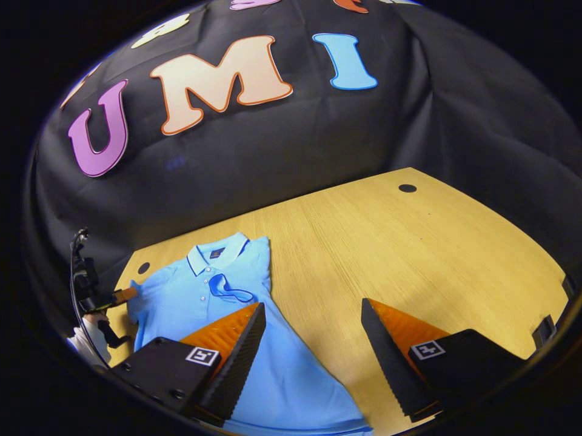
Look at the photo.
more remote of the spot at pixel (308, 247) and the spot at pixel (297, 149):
spot at pixel (297, 149)
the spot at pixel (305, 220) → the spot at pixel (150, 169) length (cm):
48
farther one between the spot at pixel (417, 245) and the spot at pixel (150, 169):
spot at pixel (150, 169)
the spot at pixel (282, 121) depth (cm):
47
